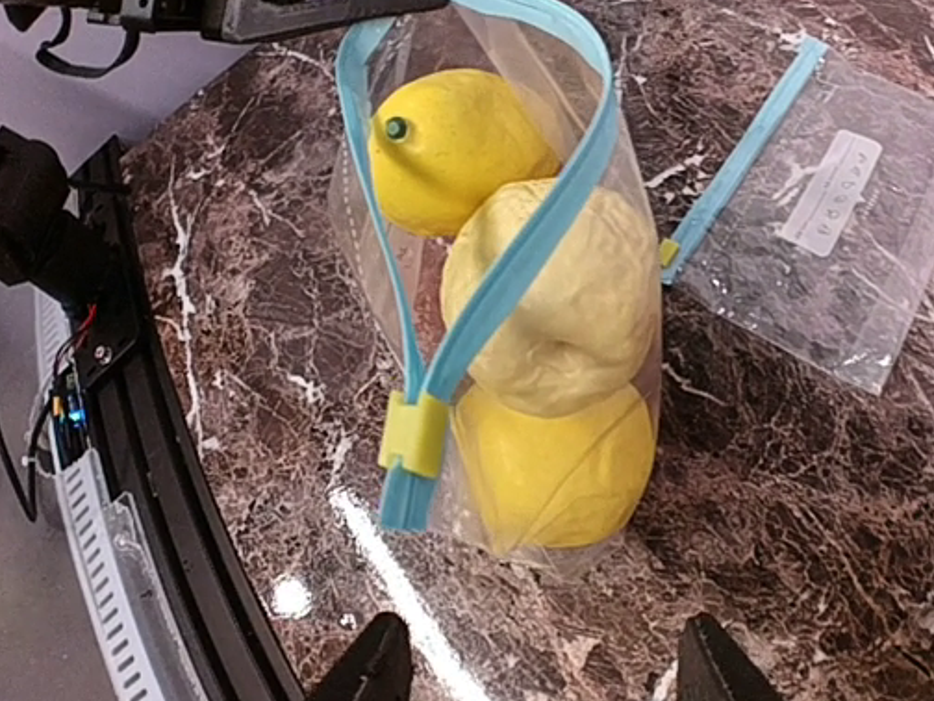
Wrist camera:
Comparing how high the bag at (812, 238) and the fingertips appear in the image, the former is higher.
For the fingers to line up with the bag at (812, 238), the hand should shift 14 cm right.
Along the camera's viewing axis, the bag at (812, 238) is 30 cm out.
